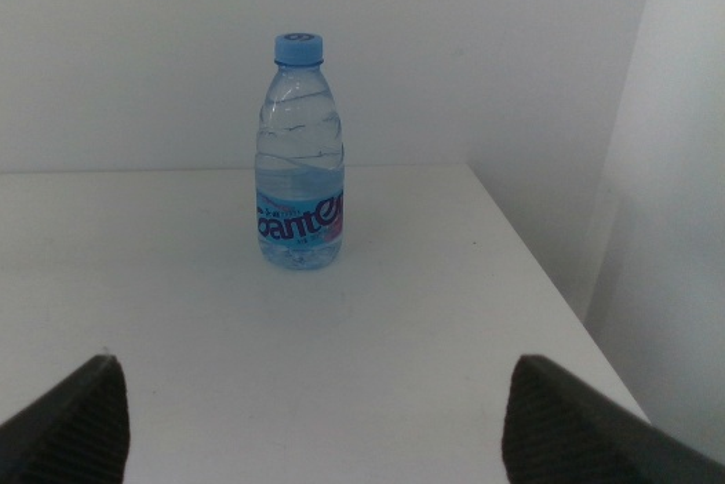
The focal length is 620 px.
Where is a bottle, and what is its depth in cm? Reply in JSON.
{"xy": [301, 153], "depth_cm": 41.8}
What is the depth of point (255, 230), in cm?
52.0
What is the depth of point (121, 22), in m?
0.562
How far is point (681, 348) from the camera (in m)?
0.527
